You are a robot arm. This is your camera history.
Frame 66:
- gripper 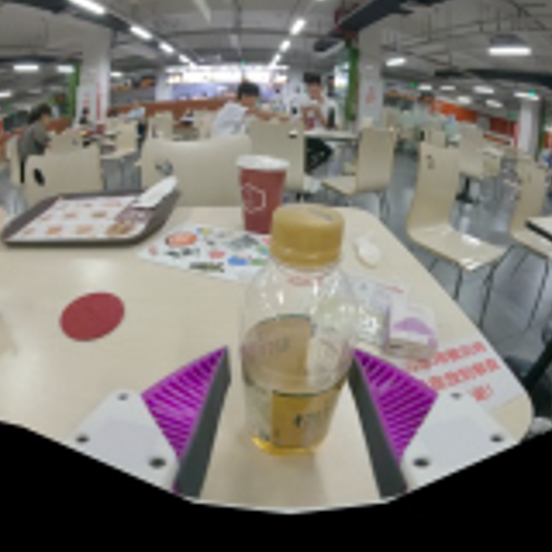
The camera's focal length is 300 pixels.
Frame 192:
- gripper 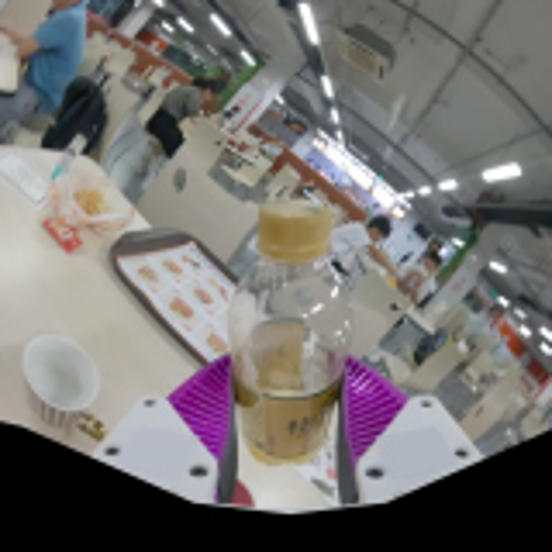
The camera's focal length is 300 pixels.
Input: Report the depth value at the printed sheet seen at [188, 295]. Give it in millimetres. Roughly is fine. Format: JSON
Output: {"answer_mm": 537}
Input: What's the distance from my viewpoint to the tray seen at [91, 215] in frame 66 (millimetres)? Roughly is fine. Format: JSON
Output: {"answer_mm": 559}
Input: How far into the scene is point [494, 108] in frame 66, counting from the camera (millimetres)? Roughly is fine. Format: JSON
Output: {"answer_mm": 5277}
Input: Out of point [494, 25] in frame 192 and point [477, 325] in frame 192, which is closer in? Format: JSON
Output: {"answer": "point [494, 25] in frame 192"}
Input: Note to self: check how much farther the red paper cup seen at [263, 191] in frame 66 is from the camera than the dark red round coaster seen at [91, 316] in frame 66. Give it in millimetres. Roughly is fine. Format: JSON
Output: {"answer_mm": 164}
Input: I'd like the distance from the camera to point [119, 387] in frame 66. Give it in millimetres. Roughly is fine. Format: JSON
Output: {"answer_mm": 236}
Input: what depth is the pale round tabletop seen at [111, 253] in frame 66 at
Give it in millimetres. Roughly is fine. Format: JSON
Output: {"answer_mm": 443}
